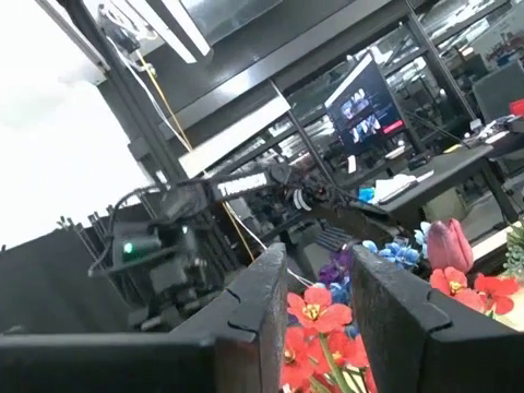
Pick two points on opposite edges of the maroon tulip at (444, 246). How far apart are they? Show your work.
True size ≈ 3.3 cm
Edge pixels: (428, 248), (468, 244)
Size in the image = √((468 − 428)² + (248 − 244)²) = 40 px
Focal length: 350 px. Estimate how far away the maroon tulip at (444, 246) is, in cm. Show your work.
Depth = focal length × true size ÷ size in the image = 350 × 3.3 ÷ 40 = 28.9 cm
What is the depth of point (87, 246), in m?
2.365
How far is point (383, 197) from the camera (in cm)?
137.1
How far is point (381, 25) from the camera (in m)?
3.498
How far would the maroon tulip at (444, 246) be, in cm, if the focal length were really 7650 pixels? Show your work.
Depth = focal length × true size ÷ size in the image = 7650 × 3.3 ÷ 40 = 631.1 cm
